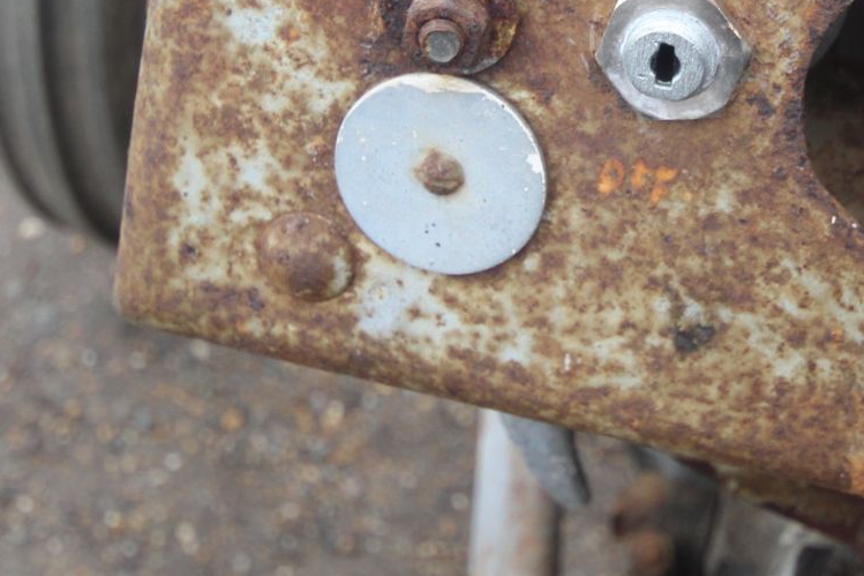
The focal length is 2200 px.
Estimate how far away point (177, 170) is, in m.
0.352
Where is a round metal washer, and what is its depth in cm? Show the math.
Location: (412, 162)
Endpoints: (348, 110), (534, 234)
Apparent size = √((534 - 348)² + (234 - 110)²) = 224 px
True size ≈ 3.5 cm
Distance = focal length × true size / apparent size = 2200 × 3.5 / 224 = 34.4 cm
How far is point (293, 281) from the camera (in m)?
0.350
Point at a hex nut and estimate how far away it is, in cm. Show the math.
Location: (671, 53)
Endpoints: (607, 20), (736, 83)
Apparent size = √((736 - 607)² + (83 - 20)²) = 144 px
True size ≈ 2.2 cm
Distance = focal length × true size / apparent size = 2200 × 2.2 / 144 = 33.6 cm
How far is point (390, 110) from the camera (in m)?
0.341
